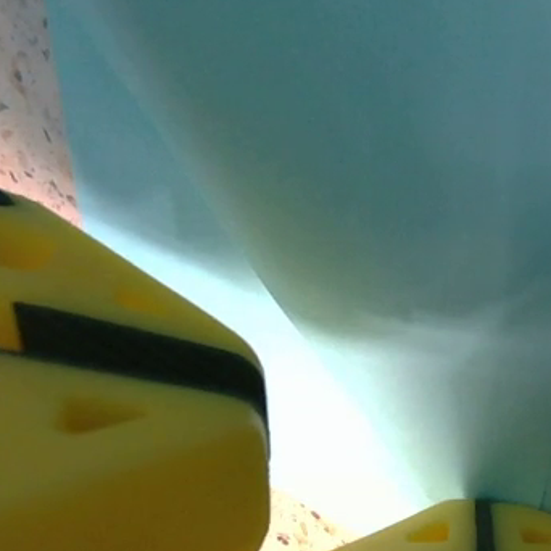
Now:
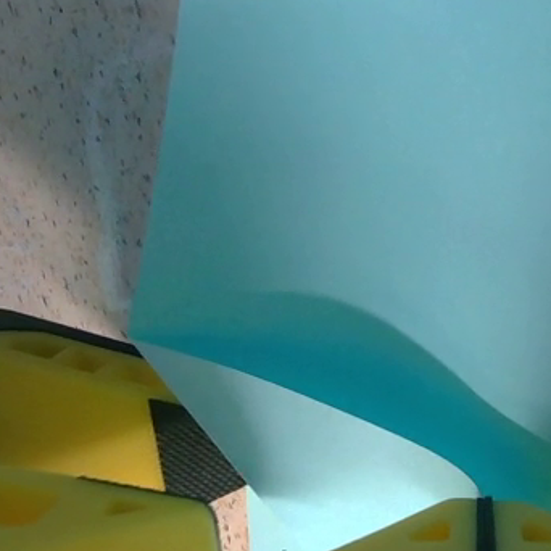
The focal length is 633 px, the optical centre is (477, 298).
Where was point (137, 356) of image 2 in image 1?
moved
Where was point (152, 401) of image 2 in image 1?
moved
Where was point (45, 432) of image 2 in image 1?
out of view
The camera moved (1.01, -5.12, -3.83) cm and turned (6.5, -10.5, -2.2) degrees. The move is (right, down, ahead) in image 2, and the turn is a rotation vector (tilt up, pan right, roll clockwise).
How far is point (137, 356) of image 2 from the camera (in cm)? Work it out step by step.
Same point in image 1: it moved, so can't triangulate
Depth ≈ 15.1 cm
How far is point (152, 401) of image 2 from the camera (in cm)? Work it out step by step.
Same point in image 1: it moved, so can't triangulate
Depth ≈ 13.4 cm
